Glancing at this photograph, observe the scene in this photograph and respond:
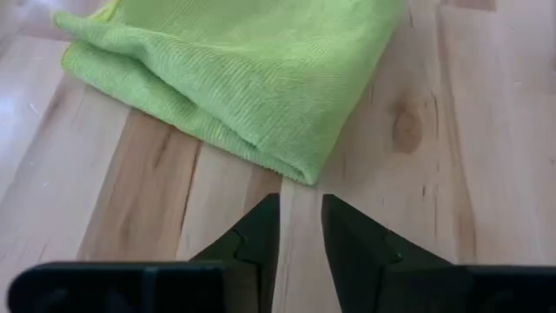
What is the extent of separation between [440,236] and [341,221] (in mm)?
87

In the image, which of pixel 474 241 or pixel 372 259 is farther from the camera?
pixel 474 241

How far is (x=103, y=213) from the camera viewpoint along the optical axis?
134 mm

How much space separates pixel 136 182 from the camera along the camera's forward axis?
0.459ft

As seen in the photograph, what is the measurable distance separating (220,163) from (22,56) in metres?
0.14

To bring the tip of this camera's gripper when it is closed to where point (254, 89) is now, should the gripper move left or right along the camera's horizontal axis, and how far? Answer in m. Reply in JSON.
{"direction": "left", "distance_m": 0.021}

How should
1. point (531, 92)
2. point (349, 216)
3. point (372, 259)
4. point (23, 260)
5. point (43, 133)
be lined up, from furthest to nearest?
point (531, 92)
point (43, 133)
point (23, 260)
point (349, 216)
point (372, 259)

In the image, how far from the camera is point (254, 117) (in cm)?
12.4

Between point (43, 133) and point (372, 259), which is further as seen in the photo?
point (43, 133)

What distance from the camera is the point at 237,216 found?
0.448 feet

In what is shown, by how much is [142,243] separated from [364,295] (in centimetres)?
10.5

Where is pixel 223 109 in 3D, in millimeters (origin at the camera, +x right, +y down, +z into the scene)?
(-25, -23, 127)

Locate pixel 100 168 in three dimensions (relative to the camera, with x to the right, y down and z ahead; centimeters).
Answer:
(-9.1, 0.4, 14.1)

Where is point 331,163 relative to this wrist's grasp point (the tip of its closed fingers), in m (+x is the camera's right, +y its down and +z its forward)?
(0.017, -0.017, 0.039)

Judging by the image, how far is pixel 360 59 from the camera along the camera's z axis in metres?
0.14

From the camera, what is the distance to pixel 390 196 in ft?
0.47

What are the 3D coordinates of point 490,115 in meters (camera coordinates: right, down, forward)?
(0.124, -0.026, 0.164)

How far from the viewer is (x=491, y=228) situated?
140 mm

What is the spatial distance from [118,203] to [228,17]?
0.12 metres

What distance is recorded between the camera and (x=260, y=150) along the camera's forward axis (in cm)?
14.0

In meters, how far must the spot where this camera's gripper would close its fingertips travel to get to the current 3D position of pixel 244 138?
0.04

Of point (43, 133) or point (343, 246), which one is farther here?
point (43, 133)

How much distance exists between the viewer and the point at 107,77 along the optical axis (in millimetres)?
149

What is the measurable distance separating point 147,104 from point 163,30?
50mm

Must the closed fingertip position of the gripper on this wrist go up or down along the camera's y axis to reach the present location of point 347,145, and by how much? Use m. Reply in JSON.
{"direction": "up", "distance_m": 0.027}

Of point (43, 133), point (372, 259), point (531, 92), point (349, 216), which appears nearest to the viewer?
point (372, 259)
